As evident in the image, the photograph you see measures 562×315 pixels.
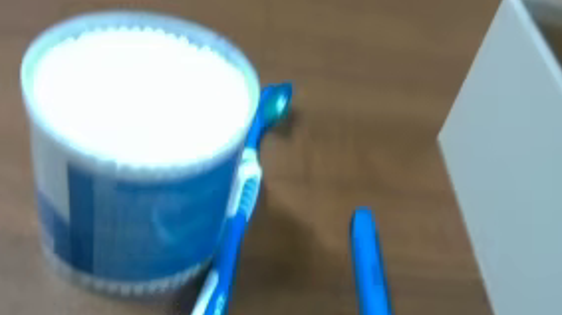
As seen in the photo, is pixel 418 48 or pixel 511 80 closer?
pixel 511 80

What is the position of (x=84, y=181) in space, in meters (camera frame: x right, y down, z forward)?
(-0.061, 0.008, 0.216)

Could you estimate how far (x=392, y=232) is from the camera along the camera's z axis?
31.4 centimetres

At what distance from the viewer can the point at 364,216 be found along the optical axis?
30.7cm

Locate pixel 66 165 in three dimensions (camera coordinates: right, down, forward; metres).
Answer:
(-0.066, 0.003, 0.213)

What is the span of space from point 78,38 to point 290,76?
0.577 feet

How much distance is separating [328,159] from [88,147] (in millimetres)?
161

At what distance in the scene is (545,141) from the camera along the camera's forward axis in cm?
25.9

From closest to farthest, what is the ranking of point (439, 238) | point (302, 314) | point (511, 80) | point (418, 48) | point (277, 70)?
1. point (302, 314)
2. point (511, 80)
3. point (439, 238)
4. point (277, 70)
5. point (418, 48)

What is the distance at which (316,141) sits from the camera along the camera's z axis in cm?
35.5

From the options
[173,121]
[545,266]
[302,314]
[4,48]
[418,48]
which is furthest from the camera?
[418,48]

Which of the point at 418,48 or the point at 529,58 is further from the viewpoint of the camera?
the point at 418,48

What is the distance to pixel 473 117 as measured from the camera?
1.087 feet

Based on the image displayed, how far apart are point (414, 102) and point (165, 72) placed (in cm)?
20.6

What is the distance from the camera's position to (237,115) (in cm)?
23.4

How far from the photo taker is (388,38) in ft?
1.50

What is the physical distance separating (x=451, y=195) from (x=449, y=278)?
0.06 metres

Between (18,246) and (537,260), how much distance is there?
0.21m

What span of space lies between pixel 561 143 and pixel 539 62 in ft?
0.15

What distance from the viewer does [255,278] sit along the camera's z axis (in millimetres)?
279

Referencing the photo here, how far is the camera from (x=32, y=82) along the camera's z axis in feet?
0.72

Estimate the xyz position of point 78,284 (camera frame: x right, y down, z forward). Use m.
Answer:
(-0.077, 0.049, 0.261)

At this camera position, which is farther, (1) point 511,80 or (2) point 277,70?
(2) point 277,70
